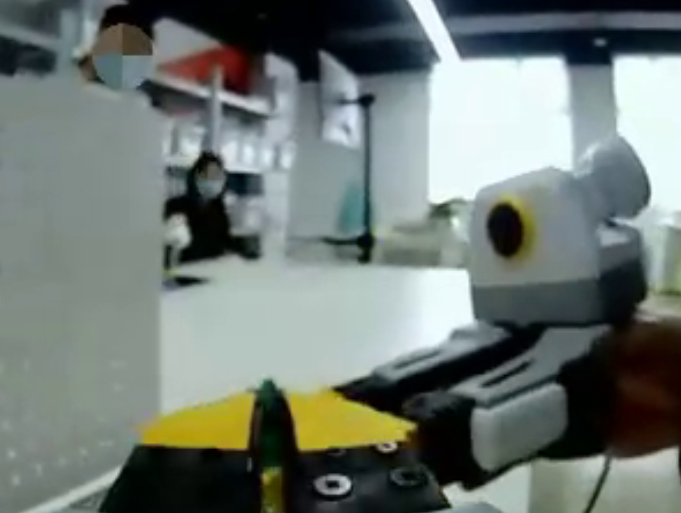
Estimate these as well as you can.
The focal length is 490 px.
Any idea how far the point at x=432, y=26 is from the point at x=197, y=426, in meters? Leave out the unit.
4.65
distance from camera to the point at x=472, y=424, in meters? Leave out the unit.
0.14
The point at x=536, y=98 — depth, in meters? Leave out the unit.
4.83
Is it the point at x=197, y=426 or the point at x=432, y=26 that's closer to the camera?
point at x=197, y=426
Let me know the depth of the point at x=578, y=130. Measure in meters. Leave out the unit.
4.68
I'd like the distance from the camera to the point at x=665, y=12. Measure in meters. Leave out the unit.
3.63
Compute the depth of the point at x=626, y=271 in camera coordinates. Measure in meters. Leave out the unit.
0.18
